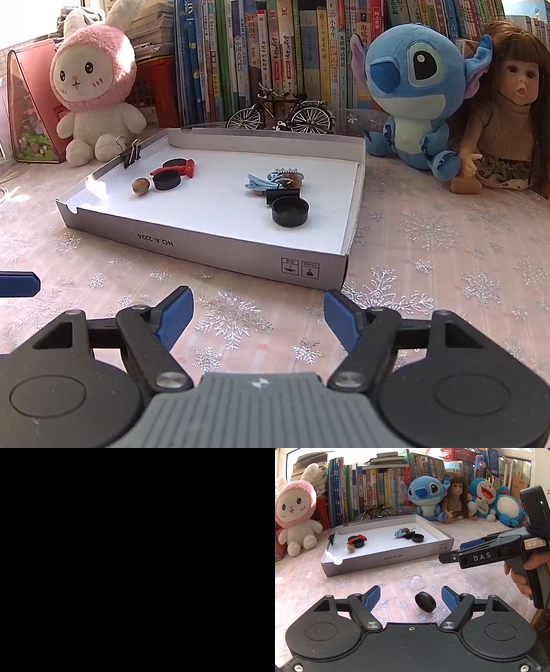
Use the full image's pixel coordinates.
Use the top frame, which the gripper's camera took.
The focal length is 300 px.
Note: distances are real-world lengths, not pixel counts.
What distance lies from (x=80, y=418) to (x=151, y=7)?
566 millimetres

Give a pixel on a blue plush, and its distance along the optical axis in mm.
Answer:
(416, 89), 292 mm

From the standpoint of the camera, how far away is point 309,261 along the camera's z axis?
19.8 cm

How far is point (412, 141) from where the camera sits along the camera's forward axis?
0.34 meters

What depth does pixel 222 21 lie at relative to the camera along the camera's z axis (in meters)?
0.43

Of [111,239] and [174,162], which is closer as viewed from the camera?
[111,239]

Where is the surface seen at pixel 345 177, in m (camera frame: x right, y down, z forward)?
(0.081, -0.053, 0.343)

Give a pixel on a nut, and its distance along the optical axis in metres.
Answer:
[140,186], 0.325 metres

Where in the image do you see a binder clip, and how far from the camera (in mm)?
[130, 152], 369 mm

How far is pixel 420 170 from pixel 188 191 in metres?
0.29

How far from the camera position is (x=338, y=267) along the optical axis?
195 millimetres

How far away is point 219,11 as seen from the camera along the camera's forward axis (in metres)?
0.42

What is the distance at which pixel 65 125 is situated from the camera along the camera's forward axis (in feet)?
1.39

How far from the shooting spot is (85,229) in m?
0.27

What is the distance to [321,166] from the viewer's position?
1.203ft

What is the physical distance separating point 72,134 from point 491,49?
25.96 inches

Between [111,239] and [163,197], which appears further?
[163,197]

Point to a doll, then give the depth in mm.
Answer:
(510, 122), 292 mm

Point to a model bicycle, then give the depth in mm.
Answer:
[281,116], 482 mm

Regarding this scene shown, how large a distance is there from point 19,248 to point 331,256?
13.04 inches

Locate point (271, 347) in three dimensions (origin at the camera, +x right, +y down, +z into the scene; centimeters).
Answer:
(-0.1, 7.6, 17.9)

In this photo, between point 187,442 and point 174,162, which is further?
point 174,162

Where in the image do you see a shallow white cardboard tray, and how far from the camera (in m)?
(224,249), 0.217 m
